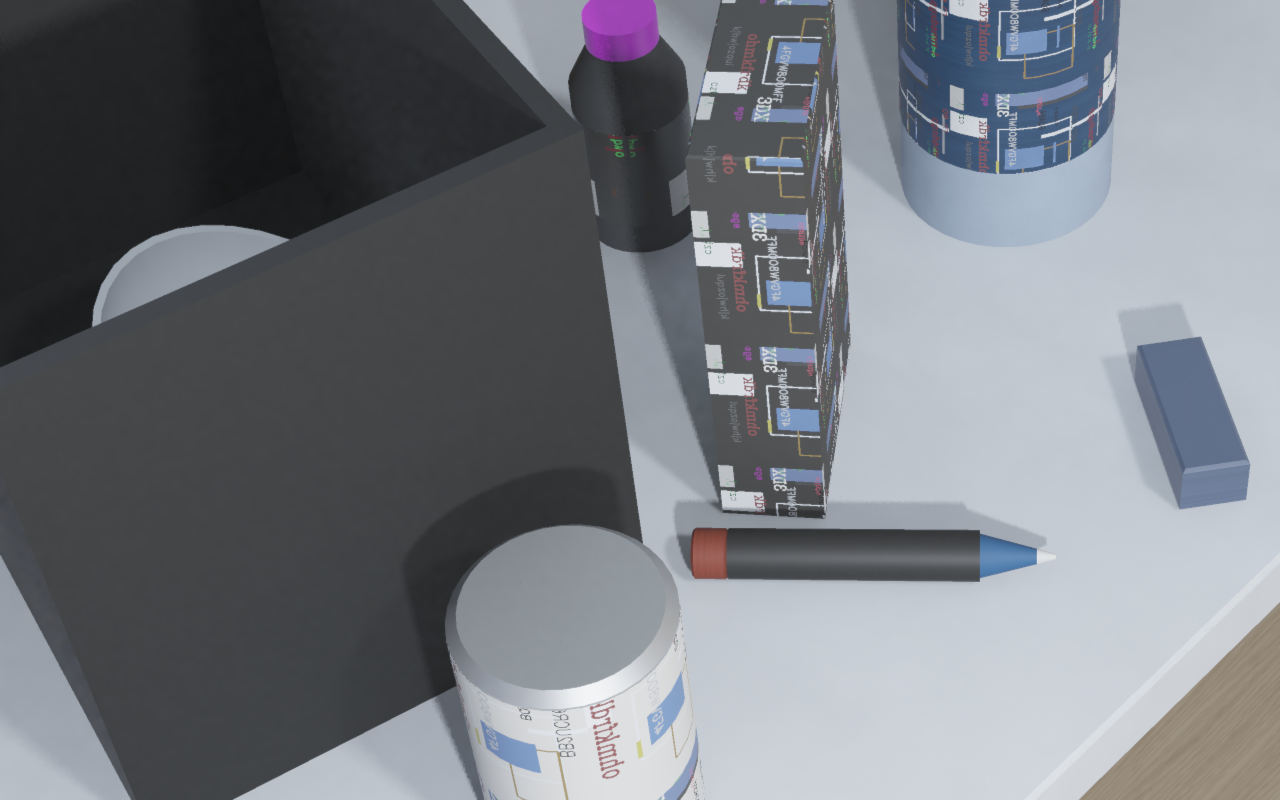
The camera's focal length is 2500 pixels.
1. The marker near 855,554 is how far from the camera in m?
Roughly 0.905 m
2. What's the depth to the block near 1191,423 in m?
Roughly 0.926 m
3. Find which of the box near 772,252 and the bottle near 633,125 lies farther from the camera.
The bottle
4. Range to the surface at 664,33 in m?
Roughly 1.154 m
